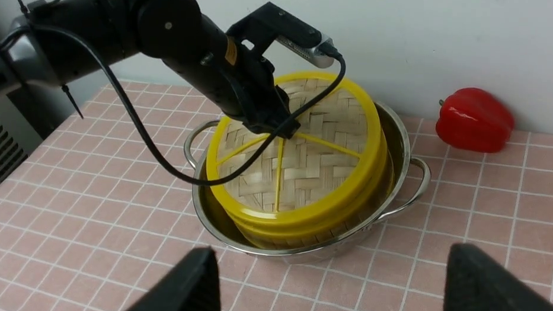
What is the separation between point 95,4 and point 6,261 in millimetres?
539

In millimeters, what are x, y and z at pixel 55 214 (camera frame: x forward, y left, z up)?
(854, 337, -90)

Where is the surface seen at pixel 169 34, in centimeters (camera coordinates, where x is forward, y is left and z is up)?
(43.7, 8.5, 9.7)

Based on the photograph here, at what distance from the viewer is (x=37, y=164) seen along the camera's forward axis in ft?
3.147

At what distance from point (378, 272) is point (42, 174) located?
0.611m

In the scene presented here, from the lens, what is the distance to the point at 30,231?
0.845 m

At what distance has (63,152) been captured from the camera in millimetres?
963

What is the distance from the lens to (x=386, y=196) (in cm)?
61.8

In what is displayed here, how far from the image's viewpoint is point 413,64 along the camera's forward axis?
71.3 centimetres

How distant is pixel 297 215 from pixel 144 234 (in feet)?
0.900

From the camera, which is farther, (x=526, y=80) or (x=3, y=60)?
(x=526, y=80)

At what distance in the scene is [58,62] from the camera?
41.0 centimetres

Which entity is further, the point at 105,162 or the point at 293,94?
the point at 105,162

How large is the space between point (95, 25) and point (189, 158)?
0.333 metres

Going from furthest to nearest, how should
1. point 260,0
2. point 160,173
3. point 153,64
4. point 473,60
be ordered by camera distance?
point 153,64 → point 160,173 → point 260,0 → point 473,60

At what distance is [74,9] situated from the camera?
16.31 inches

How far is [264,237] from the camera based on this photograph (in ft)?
2.028

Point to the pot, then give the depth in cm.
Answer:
(404, 157), 62.9 cm
